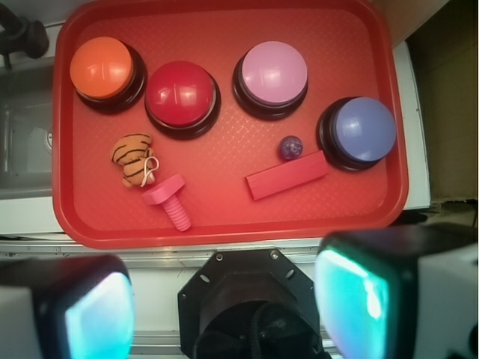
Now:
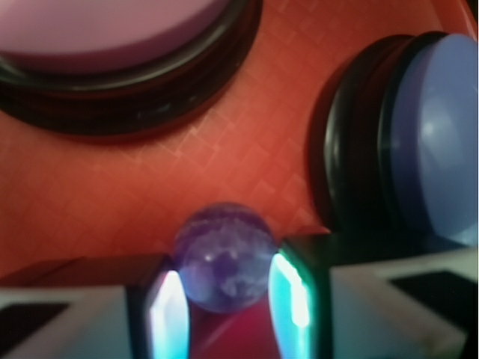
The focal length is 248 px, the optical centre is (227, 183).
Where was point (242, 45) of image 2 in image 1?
[301, 100]
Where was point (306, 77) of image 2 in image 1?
[318, 108]
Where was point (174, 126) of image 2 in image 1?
[282, 117]
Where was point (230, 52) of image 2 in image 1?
[299, 102]
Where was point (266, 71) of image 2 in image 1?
[307, 106]
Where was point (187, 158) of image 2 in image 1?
[284, 125]
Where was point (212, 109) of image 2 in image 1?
[292, 114]
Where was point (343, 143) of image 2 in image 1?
[324, 124]
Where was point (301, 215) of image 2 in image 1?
[313, 145]
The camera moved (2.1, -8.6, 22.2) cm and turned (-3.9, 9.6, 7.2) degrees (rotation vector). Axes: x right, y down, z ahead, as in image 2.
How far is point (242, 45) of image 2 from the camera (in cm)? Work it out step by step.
Same point in image 1: (301, 100)
Lens distortion: small
With the camera's turn undone = (301, 100) rotated by (3.9, -9.6, -7.2) degrees = (247, 78)
Disparity in y = 78 - 45 = 33 px
Pixels from centre = 78 - 183 = -105 px
Depth = (focal length × move down - pixels from centre × move ahead) / disparity = (248 × (-8.6) - (-105) × 22.2) / 33 = (-2132.8 - (-2331)) / 33 = 198.2 / 33 = 6.0 cm
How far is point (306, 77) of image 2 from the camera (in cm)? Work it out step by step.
Same point in image 1: (318, 108)
Lens distortion: small
With the camera's turn undone = (318, 108) rotated by (3.9, -9.6, -7.2) degrees = (264, 85)
Disparity in x = 264 - 306 = -42 px
Pixels from centre = 264 - 227 = 37 px
Depth = (focal length × move right - pixels from centre × move ahead) / disparity = (248 × 2.1 - 37 × 22.2) / (-42) = (520.8 - 821.4) / (-42) = -300.6 / (-42) = 7.2 cm
